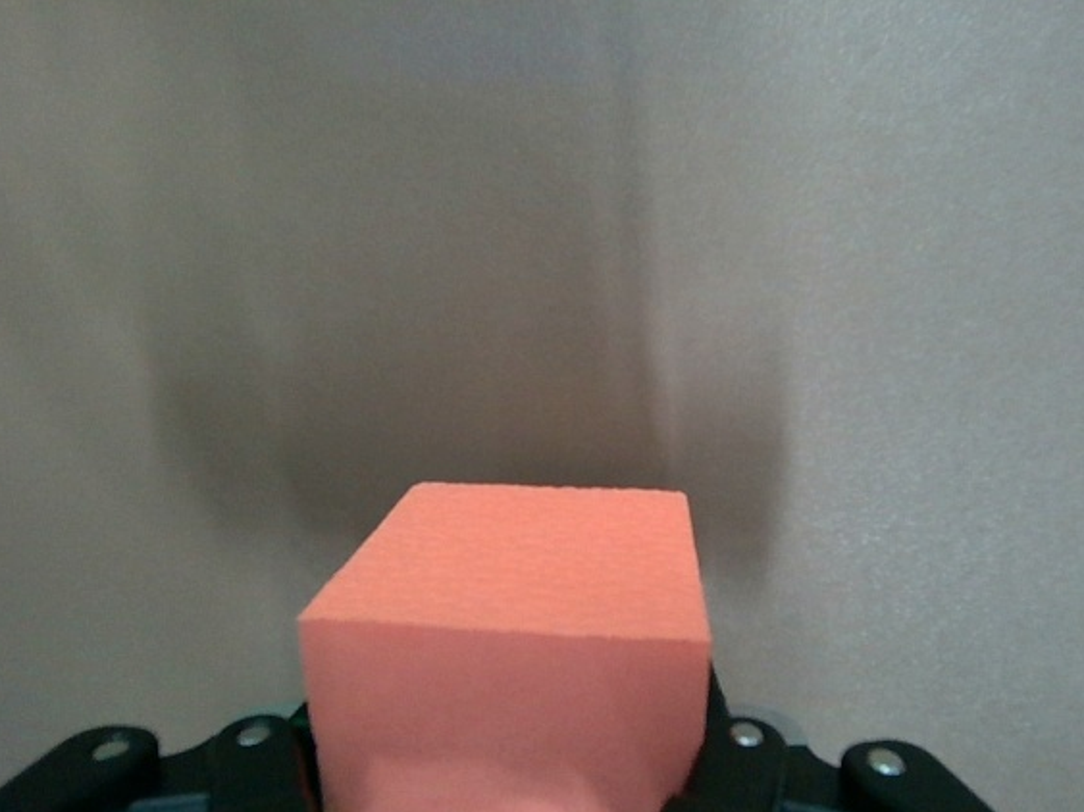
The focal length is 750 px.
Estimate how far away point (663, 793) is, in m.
0.108
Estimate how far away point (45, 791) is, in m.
0.098
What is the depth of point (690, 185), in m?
0.157
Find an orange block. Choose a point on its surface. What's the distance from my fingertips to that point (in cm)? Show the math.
Where the fingertips would meet: pixel (534, 688), depth ≈ 16.4 cm
Orange block: pixel (509, 647), depth ≈ 10.5 cm
Forward = object depth - fingertip depth = 10.5 - 16.4 = -5.9 cm
Right of the fingertips ≈ 0.0 cm
Down from the fingertips ≈ -2.8 cm
Total distance = √(forward² + right² + down²) = √((-5.9)² + 0.0² + (-2.8)²) = 6.5 cm
